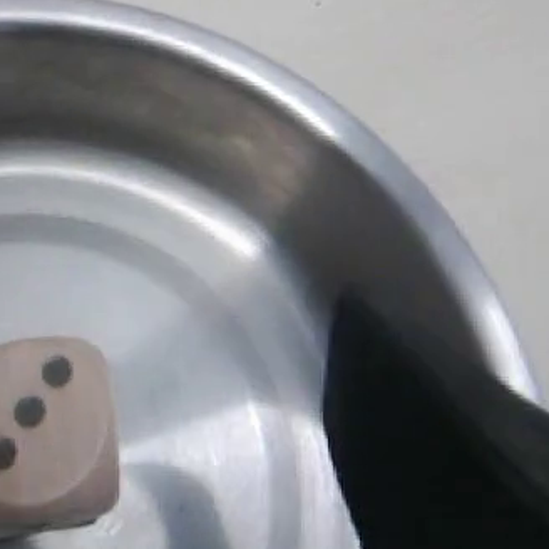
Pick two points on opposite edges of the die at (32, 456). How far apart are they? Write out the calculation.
Real span ≈ 3.1 cm
Opposite edges: (23, 341), (39, 529)
Span in the image = √((39 - 23)² + (529 - 341)²) = 189 px
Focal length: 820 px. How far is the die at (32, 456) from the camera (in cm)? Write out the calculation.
Depth = focal length · real span / span in the image = 820 · 3.1 / 189 = 13.4 cm
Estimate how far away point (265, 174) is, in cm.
18.4
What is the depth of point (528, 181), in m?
0.22
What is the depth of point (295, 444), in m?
0.18
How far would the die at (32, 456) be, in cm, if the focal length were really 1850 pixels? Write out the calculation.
Depth = focal length · real span / span in the image = 1850 · 3.1 / 189 = 30.3 cm
